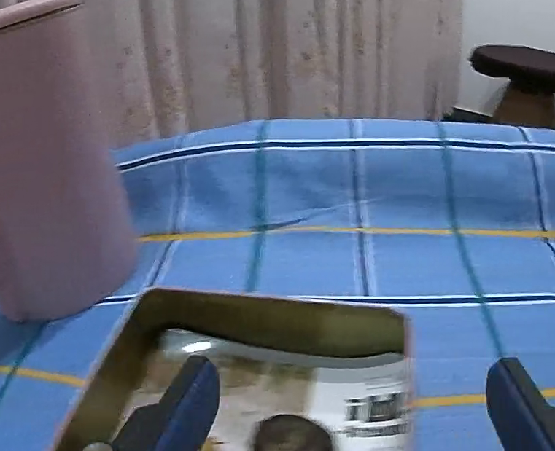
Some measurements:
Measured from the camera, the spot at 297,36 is 129.7 cm away.
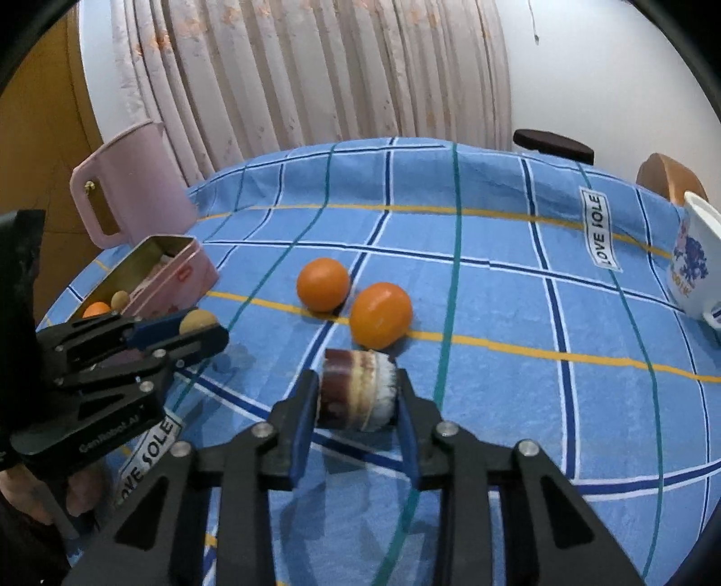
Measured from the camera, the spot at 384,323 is 14.7 cm away.
